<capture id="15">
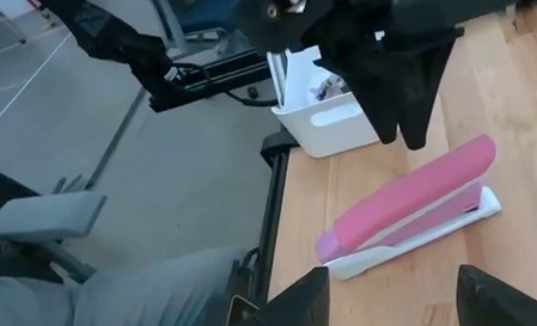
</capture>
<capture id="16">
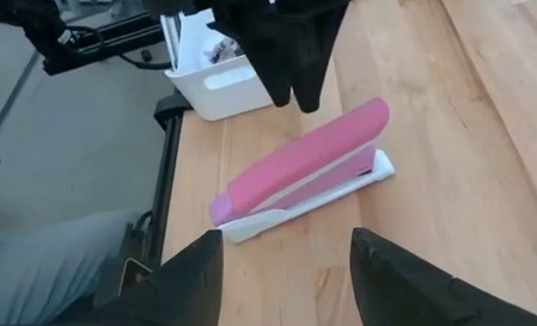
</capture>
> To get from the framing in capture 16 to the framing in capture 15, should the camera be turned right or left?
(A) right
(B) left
B
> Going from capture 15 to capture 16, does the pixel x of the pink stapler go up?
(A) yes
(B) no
B
